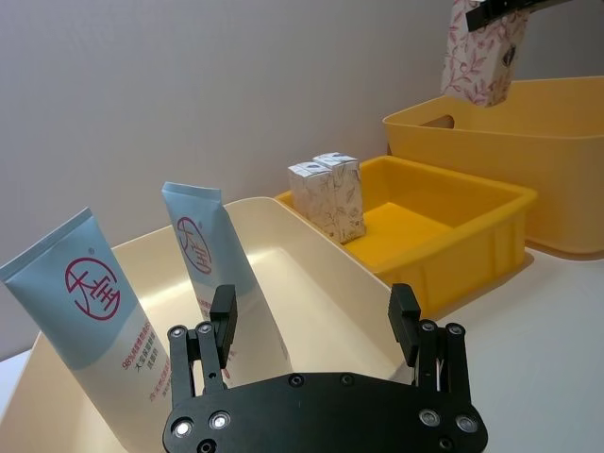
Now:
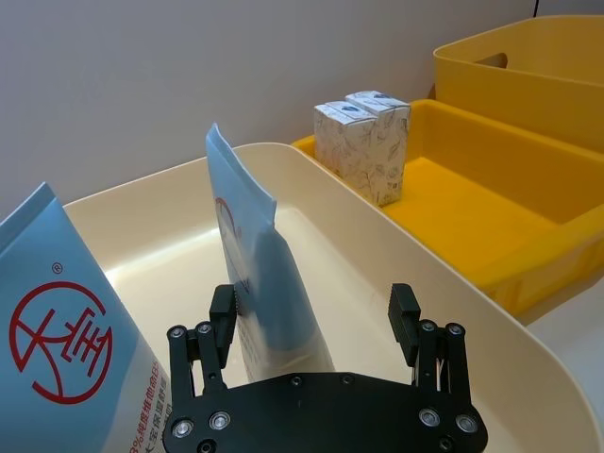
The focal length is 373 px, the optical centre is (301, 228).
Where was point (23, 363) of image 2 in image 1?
[70, 290]
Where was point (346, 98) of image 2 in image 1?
[313, 159]
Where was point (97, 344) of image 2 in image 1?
[110, 297]
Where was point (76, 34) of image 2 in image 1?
[115, 133]
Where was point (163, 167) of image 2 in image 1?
hidden
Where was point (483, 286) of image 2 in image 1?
[381, 272]
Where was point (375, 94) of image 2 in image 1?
[334, 154]
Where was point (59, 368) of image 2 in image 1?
[88, 300]
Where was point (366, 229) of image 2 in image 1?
[318, 250]
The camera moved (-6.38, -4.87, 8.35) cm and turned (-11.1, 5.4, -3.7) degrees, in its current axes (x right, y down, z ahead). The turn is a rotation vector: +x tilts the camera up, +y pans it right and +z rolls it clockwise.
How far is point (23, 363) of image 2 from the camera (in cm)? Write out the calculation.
Same point in image 1: (70, 290)
Lens distortion: small
Without the rotation = (70, 290) rotated by (11.1, -5.4, 3.7) degrees = (19, 202)
Shift in y = 202 - 363 = -161 px
Pixels from centre = 202 - 228 = -26 px
Depth = (focal length * move down - pixels from centre * move ahead) / shift = (373 * (-4.87) - (-26) * 8.35) / (-161) = (-1816.51 - (-217.1)) / (-161) = -1599.41 / (-161) = 9.9 cm
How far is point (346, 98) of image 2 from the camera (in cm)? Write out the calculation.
Same point in image 1: (313, 159)
Lens distortion: small
Without the rotation = (313, 159) rotated by (11.1, -5.4, 3.7) degrees = (285, 80)
Shift in x = 285 - 346 = -61 px
Pixels from centre = 285 - 301 = -16 px
Depth = (focal length * move right - pixels from centre * move ahead) / shift = (373 * (-6.38) - (-16) * 8.35) / (-61) = (-2379.74 - (-133.6)) / (-61) = -2246.14 / (-61) = 36.8 cm
